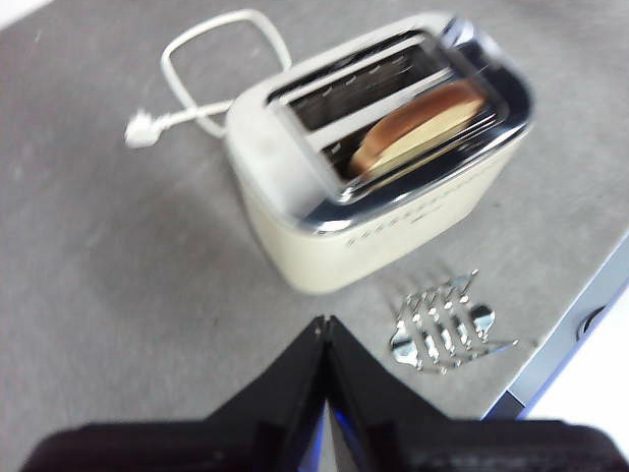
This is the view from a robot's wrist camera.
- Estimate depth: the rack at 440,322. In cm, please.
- It's roughly 48.6 centimetres from the lens.
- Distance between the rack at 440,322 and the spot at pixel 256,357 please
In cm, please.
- Somewhere around 19.4 centimetres.
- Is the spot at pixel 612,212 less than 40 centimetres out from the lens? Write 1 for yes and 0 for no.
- 0
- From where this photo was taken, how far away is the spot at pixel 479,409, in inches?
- Estimated at 17.8 inches.
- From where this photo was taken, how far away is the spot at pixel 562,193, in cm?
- The camera is 54.8 centimetres from the spot at pixel 562,193.
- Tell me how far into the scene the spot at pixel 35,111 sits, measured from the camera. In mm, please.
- Depth: 582 millimetres.
